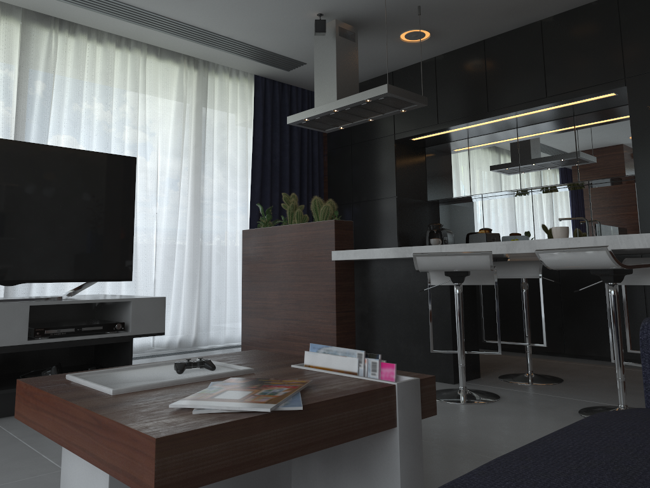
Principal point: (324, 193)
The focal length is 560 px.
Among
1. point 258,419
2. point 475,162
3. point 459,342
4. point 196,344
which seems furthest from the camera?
point 475,162

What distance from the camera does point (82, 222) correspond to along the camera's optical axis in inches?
117

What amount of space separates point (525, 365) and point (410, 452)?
264 centimetres

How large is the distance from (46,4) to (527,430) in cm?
404

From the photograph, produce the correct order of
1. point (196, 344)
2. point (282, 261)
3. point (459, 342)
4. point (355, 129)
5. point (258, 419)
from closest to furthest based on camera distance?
1. point (258, 419)
2. point (459, 342)
3. point (282, 261)
4. point (196, 344)
5. point (355, 129)

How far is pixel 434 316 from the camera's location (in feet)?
10.6

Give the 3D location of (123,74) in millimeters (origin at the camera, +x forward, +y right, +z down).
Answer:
(4620, -1661, -987)

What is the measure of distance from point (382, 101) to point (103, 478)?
121 inches

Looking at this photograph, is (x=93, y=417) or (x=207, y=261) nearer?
(x=93, y=417)

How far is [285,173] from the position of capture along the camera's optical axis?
5624 millimetres

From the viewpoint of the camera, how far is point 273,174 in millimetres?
5551

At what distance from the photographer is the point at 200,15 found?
13.8 ft

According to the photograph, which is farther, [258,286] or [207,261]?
[207,261]

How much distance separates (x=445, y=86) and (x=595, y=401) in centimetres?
302

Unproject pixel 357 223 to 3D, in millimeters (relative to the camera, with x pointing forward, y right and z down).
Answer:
(5588, 319, 299)

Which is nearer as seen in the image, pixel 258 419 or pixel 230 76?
pixel 258 419

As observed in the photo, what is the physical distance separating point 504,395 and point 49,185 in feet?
8.35

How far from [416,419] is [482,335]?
196cm

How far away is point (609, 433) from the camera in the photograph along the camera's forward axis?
1.04 metres

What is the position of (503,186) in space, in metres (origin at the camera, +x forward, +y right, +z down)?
(4.99, 1.59, -0.07)

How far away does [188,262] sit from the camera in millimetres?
4876

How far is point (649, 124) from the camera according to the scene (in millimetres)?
3733

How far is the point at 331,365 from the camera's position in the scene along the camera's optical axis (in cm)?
159
